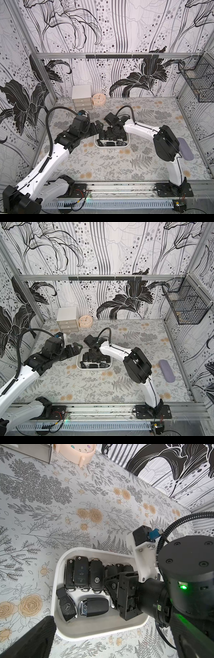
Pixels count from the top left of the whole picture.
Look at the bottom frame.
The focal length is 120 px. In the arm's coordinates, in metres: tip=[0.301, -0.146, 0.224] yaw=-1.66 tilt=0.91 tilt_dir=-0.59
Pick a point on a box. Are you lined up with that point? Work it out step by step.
Box: at (100, 631)
Going straight down, the gripper lands at: (61, 601)
Error right in the picture ≈ 0.075 m
Error up in the picture ≈ -0.054 m
Picture right, in the arm's axes = (cos(yaw), sin(yaw)) = (cos(-1.66), sin(-1.66)) = (-0.089, -0.996)
Picture up, in the arm's axes = (-sin(yaw), cos(yaw)) = (0.996, -0.089)
Move = error right × picture right + error up × picture up = 0.075 × (-0.089, -0.996) + (-0.054) × (0.996, -0.089) = (-0.060, -0.070) m
Target = tip + move = (0.301, -0.146) + (-0.060, -0.070) = (0.241, -0.216) m
Distance to move = √((-0.060)² + (-0.070)²) = 0.092 m
Lined up (within 0.02 m)? 0.092 ≥ 0.02, so no
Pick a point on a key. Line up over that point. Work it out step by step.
Key: at (96, 574)
Going straight down, the gripper lands at: (61, 601)
Error right in the picture ≈ 0.072 m
Error up in the picture ≈ 0.057 m
Picture right, in the arm's axes = (cos(yaw), sin(yaw)) = (cos(-1.66), sin(-1.66)) = (-0.089, -0.996)
Picture up, in the arm's axes = (-sin(yaw), cos(yaw)) = (0.996, -0.089)
Move = error right × picture right + error up × picture up = 0.072 × (-0.089, -0.996) + 0.057 × (0.996, -0.089) = (0.050, -0.077) m
Target = tip + move = (0.301, -0.146) + (0.050, -0.077) = (0.351, -0.223) m
Distance to move = √(0.050² + (-0.077)²) = 0.092 m
Lined up before the move (within 0.02 m)? 0.092 ≥ 0.02, so no
